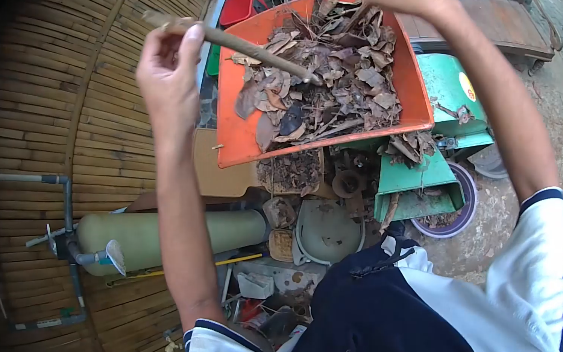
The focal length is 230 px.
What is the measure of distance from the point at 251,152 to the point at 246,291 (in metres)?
1.246

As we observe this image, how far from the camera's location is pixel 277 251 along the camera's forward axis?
5.494 feet

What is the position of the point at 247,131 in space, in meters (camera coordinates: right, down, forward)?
(-0.071, -0.089, 0.463)

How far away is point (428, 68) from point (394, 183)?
0.329m

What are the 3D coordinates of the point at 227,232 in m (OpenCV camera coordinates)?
(-0.297, 0.302, 1.202)

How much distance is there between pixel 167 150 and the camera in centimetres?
22.0

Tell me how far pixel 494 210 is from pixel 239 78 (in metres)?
1.615

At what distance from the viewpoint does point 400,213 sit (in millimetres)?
616

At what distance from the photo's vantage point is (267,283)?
1427 mm

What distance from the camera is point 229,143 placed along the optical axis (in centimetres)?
43.9

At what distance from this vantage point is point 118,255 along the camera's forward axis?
1.757 feet

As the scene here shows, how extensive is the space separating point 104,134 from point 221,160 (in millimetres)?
886

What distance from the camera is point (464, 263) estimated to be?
3.520 feet

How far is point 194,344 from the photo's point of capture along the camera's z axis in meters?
0.221

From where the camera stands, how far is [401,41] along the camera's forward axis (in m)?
0.303

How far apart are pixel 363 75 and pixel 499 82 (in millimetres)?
249

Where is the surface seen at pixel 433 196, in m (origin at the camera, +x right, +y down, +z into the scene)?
(0.450, 0.056, 0.582)

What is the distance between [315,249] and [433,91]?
1.258 metres
